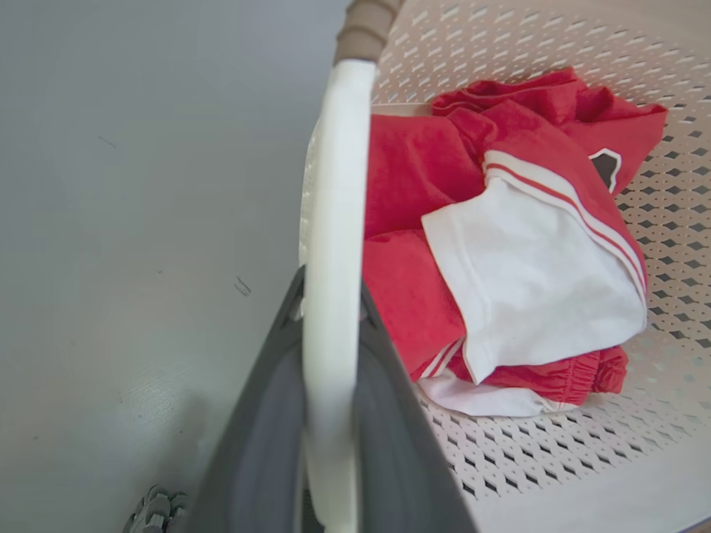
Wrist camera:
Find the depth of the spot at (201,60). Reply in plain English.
The spot at (201,60) has a depth from the camera of 31.4 centimetres.
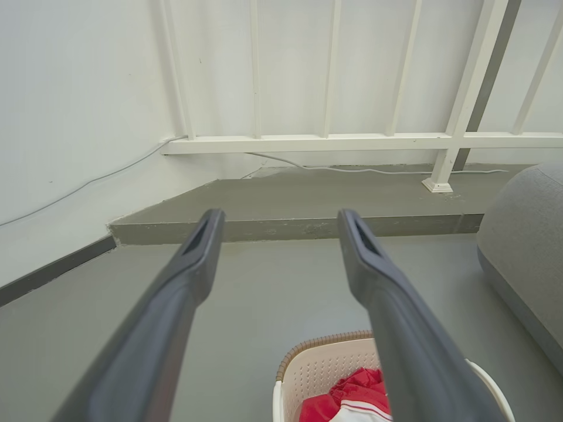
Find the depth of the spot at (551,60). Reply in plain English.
The spot at (551,60) has a depth from the camera of 74.5 centimetres.
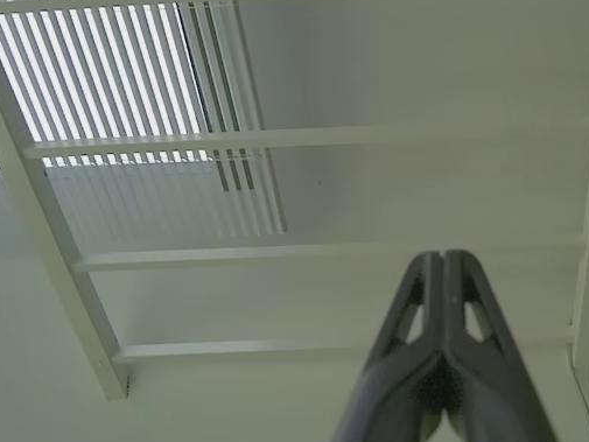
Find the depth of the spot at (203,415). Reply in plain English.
The spot at (203,415) has a depth from the camera of 108.2 centimetres.
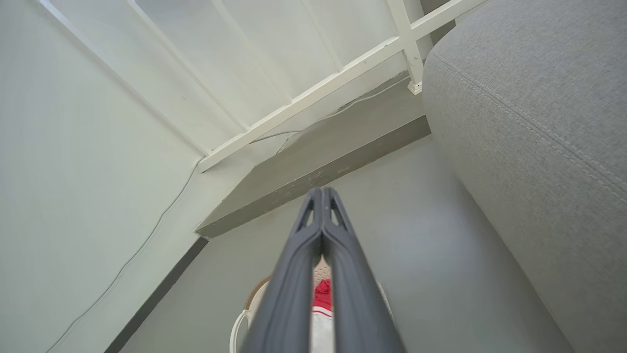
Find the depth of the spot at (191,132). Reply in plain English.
The spot at (191,132) has a depth from the camera of 88.8 centimetres.
